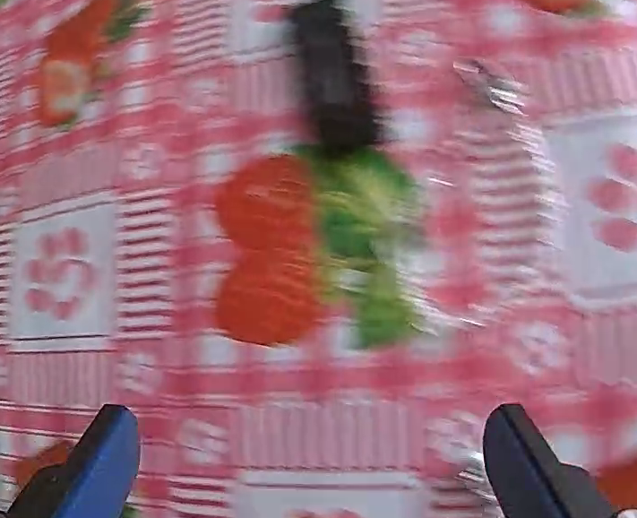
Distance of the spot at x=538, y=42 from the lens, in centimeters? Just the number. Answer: 19.5
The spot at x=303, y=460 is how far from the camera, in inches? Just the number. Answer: 7.5
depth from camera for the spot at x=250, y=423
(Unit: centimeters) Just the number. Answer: 20.0
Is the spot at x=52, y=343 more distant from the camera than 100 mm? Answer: yes
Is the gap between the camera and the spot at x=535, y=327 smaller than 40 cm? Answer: yes
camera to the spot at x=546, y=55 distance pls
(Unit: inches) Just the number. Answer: 7.6
